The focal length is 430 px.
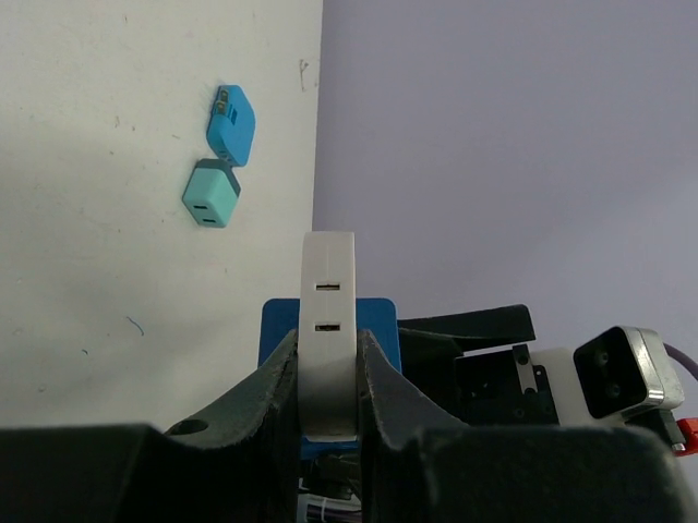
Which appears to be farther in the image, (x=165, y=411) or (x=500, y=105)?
(x=500, y=105)

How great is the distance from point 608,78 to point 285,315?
0.746 m

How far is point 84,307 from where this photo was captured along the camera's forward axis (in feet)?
0.807

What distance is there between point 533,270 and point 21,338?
694 millimetres

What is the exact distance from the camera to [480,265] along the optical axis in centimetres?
73.4

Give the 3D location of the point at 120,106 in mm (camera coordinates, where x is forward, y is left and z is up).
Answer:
(263, 147, 99)

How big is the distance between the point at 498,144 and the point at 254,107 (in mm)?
441

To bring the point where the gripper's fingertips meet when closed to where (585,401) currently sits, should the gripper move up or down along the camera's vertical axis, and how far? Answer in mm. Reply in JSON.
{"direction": "down", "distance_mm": 51}

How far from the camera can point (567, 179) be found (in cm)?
70.5

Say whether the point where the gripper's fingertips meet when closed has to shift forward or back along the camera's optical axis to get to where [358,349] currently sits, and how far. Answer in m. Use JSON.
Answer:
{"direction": "back", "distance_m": 0.022}

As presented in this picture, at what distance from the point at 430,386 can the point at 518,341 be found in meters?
0.059

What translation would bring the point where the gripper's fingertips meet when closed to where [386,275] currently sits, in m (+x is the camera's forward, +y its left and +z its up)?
(0.614, -0.063, 0.006)

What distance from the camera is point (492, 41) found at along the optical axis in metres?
0.715

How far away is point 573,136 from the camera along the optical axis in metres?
0.701

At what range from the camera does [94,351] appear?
0.256 m

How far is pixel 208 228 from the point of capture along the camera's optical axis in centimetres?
38.3

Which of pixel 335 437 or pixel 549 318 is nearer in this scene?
pixel 335 437

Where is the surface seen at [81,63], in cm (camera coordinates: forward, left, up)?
(23.2, 15.2, 11.1)

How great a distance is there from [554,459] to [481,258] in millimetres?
730

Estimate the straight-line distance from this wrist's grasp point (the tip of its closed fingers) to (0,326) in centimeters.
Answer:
16.7

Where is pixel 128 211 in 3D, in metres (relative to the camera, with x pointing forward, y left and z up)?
(0.277, 0.150, 0.035)

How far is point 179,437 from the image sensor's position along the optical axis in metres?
0.065

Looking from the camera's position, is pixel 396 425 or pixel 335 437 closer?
pixel 396 425

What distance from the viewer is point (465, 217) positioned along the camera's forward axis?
0.735 m

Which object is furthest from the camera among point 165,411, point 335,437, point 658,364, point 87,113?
point 165,411

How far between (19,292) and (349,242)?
0.179 metres

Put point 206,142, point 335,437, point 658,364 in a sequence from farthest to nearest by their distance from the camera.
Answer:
1. point 206,142
2. point 658,364
3. point 335,437
